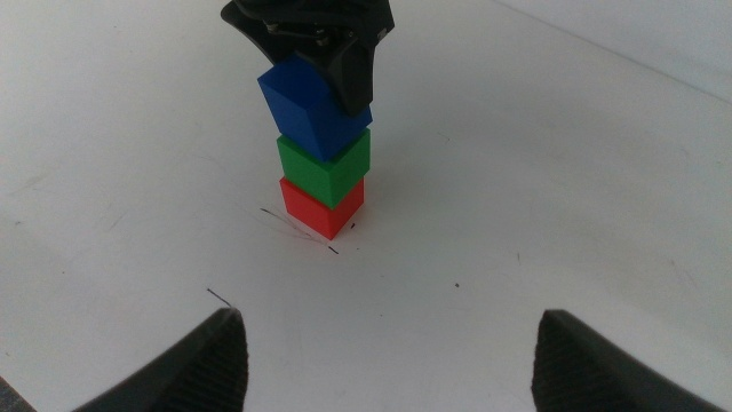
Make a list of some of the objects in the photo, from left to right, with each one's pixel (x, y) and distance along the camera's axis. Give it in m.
red cube: [305, 208]; 0.428 m
green cube: [328, 182]; 0.371 m

